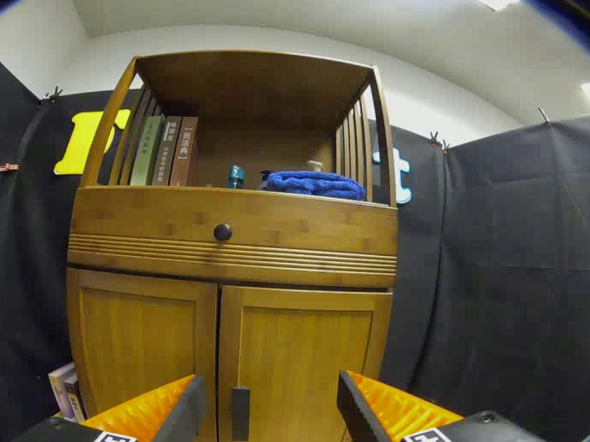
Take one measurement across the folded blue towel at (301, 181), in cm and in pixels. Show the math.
Real size ≈ 19.3 cm
Edge pixels: (263, 178), (364, 188)
Apparent size = sqrt((364 - 263)^2 + (188 - 178)^2) = 101 px
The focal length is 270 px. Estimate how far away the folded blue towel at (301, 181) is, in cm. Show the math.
Depth = focal length * real size / apparent size = 270 * 19.3 / 101 = 51.6 cm
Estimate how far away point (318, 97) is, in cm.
64.6
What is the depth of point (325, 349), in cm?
39.9
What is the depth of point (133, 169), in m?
0.564
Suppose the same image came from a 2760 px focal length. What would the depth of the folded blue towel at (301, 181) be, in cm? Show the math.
Depth = focal length * real size / apparent size = 2760 * 19.3 / 101 = 527.4 cm
